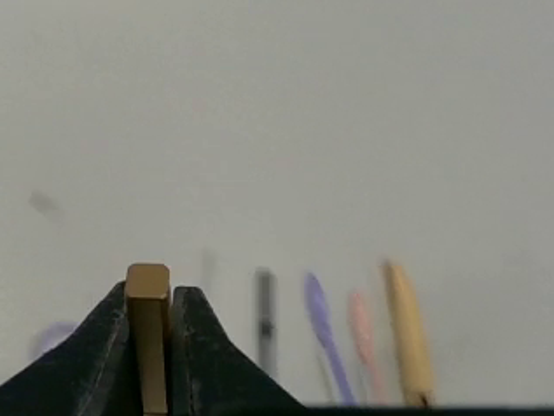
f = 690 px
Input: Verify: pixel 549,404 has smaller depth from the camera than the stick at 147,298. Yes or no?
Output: No.
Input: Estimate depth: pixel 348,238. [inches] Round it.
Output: 20
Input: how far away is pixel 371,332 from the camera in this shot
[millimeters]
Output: 508
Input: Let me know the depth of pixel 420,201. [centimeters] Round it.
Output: 57
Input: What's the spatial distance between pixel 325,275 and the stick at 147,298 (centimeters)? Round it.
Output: 39
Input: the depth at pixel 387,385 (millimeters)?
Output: 504
